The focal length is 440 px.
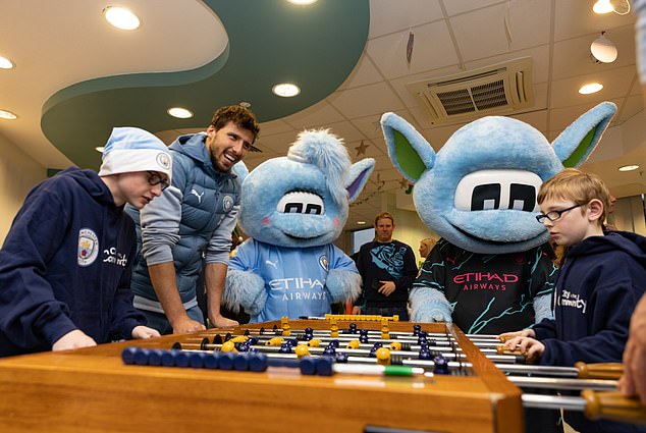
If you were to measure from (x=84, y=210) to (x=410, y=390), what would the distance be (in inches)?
42.4

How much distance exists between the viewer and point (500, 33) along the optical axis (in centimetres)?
276

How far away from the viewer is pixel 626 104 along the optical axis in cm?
392

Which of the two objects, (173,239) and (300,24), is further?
(300,24)

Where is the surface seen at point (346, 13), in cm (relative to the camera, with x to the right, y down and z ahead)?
(14, -118, 257)

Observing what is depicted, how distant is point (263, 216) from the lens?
220 cm

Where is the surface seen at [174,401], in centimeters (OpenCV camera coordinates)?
(-19, 23, 56)

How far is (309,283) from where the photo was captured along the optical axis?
7.11 feet

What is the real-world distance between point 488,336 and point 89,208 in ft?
4.30

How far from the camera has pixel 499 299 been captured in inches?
68.7

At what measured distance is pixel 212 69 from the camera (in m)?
3.21

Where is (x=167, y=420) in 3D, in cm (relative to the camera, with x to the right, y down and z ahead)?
(-20, 26, 55)

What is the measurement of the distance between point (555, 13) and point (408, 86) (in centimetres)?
111

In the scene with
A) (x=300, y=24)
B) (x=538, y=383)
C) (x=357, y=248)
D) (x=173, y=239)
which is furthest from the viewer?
(x=357, y=248)

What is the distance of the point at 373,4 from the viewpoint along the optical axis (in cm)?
252

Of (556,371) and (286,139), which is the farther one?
(286,139)

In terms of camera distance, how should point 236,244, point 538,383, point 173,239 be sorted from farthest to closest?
point 236,244 > point 173,239 > point 538,383

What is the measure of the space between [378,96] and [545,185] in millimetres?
2430

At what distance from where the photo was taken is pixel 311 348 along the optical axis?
3.44 feet

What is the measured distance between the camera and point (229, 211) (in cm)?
206

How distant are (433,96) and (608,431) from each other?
2965mm

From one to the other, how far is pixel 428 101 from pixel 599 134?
185 cm

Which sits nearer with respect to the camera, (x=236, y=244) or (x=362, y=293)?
(x=362, y=293)
